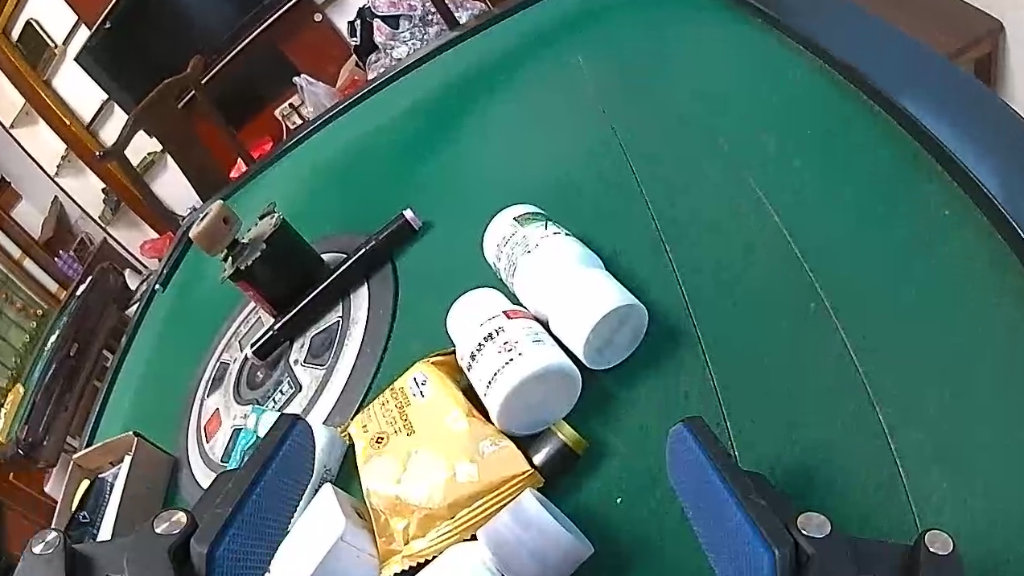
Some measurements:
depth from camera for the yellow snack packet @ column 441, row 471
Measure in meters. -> 0.155 m
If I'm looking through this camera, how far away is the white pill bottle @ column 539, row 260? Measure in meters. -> 0.185 m
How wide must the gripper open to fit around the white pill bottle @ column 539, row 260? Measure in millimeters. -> 32 mm
